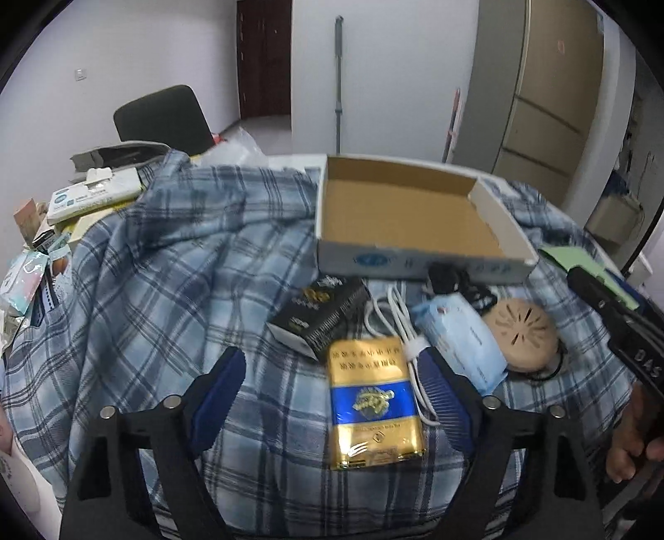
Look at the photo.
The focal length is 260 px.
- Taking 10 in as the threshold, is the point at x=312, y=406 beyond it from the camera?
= no
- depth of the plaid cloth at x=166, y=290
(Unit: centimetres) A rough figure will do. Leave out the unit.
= 20
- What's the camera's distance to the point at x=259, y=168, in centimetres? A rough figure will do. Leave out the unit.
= 30
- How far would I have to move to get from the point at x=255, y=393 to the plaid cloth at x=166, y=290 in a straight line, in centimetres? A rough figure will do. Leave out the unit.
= 13
